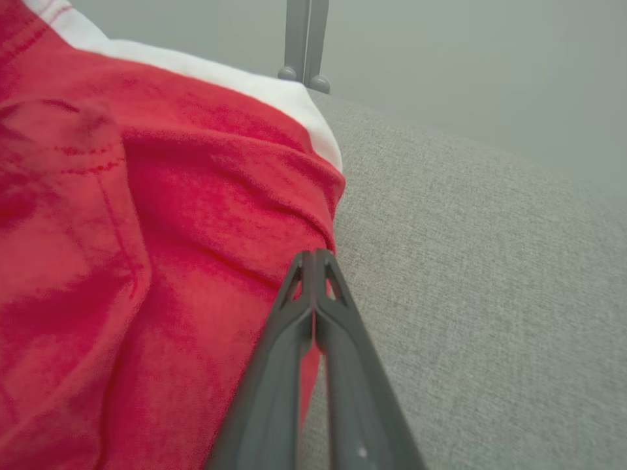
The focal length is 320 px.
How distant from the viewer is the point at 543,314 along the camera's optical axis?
0.525 ft

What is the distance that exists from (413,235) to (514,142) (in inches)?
20.22

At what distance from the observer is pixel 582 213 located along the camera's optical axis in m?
0.227

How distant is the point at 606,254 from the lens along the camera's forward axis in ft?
0.654

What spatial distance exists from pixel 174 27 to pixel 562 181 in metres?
0.744

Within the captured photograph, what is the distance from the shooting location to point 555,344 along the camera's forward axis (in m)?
0.150

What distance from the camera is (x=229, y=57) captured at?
25.82 inches

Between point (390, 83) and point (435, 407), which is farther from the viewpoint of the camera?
point (390, 83)

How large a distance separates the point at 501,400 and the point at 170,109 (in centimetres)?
16.6

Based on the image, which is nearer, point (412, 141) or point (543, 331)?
point (543, 331)

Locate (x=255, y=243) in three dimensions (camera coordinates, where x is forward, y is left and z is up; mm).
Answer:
(105, 19, -3)

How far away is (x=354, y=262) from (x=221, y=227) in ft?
0.255

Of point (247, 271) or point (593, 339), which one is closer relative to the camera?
point (247, 271)

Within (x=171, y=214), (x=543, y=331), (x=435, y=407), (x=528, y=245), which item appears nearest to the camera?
(x=171, y=214)

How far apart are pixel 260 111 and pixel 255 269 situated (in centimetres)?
5.4

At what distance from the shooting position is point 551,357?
0.145m

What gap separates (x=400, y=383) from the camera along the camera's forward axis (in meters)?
0.128

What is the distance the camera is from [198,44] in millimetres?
663

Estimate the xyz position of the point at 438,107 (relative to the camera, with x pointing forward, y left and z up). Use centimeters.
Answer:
(57.6, -22.1, 22.6)

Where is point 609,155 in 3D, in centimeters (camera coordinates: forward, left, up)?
(52.8, -48.4, 13.0)

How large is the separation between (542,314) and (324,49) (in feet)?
1.872

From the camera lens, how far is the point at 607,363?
14.8 centimetres

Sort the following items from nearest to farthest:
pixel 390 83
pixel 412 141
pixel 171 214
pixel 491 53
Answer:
pixel 171 214 < pixel 412 141 < pixel 491 53 < pixel 390 83
